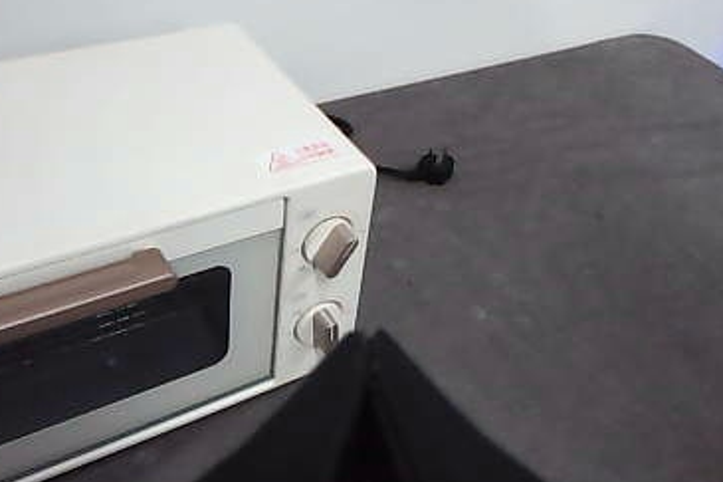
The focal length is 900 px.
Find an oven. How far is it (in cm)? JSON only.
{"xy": [16, 278], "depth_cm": 45.6}
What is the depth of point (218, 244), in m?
0.522
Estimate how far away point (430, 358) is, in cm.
70.6
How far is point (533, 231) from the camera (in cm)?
84.6
